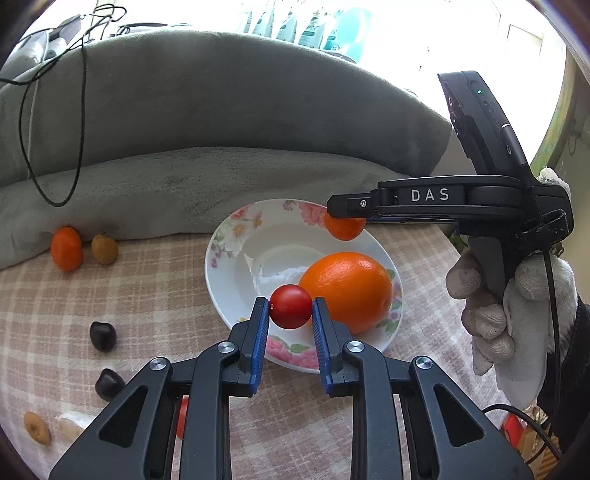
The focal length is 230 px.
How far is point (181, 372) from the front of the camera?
0.222 feet

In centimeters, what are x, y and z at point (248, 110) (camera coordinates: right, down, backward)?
(-4.3, -13.6, -19.8)

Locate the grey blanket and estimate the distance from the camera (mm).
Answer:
(221, 129), 203 mm

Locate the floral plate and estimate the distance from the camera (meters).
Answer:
[229, 236], 0.194 meters

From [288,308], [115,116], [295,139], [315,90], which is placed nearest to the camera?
[288,308]

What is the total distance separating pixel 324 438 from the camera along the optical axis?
0.119 meters

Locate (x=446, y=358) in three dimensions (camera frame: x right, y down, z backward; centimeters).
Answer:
(17.3, 12.5, -18.5)

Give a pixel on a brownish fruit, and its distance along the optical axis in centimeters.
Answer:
(105, 249), 15.6 centimeters

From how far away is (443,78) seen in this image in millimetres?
91

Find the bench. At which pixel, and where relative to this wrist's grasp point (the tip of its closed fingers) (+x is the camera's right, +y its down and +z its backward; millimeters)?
(147,295), offset (-122, 8, -32)

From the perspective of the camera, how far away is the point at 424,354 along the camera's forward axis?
187 mm

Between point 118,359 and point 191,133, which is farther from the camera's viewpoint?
point 191,133

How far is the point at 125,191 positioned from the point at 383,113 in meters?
0.311

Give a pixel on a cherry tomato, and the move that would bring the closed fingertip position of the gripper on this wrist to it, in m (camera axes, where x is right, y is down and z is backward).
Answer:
(290,306), offset (0.000, -0.003, 0.013)

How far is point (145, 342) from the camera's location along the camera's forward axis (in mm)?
136

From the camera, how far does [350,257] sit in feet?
0.528

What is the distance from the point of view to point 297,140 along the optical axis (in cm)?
24.4

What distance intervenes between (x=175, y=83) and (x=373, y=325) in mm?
266

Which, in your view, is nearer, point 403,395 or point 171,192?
point 403,395

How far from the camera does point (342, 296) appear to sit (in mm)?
144

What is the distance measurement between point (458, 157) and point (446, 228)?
29.8cm

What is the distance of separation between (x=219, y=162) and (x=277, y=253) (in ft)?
0.352
